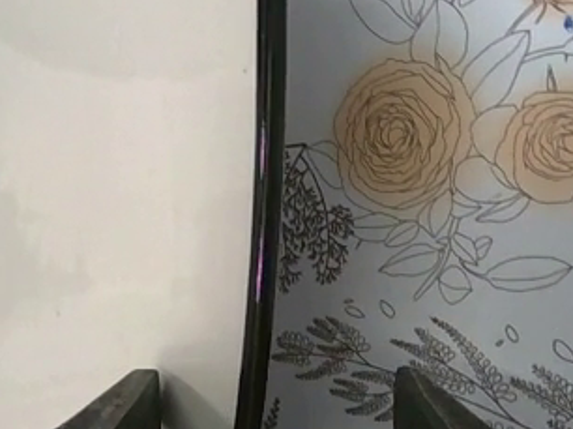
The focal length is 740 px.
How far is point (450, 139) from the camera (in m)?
0.185
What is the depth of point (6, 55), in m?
0.180
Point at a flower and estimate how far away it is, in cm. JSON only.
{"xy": [401, 126], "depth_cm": 19.3}
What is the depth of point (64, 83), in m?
0.163
